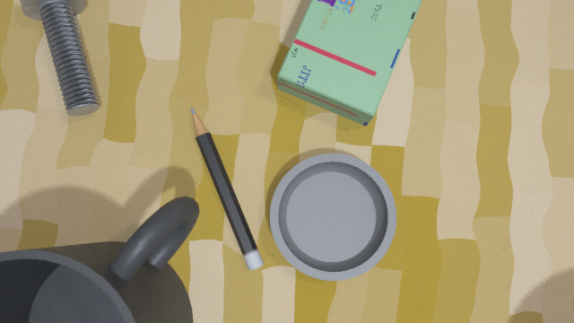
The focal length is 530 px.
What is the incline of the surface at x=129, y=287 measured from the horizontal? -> Roughly 90°
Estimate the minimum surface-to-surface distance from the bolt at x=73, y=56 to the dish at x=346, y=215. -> Roughly 98 mm
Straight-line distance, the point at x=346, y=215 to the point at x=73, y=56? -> Roughly 157 mm
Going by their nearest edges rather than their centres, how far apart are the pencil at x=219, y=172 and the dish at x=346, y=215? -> Roughly 11 mm
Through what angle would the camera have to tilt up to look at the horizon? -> Roughly 83°
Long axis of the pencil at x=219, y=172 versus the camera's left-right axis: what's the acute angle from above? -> Roughly 67°
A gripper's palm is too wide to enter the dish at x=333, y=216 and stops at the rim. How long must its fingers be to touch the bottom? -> Roughly 11 mm
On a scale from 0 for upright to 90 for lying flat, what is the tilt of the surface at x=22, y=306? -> Roughly 0°
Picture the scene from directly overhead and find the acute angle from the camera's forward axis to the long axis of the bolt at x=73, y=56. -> Roughly 18°
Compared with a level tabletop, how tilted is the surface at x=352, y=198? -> Roughly 0°
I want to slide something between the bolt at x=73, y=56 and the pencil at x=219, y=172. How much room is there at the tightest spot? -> Roughly 45 mm
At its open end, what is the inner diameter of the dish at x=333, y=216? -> Roughly 53 mm
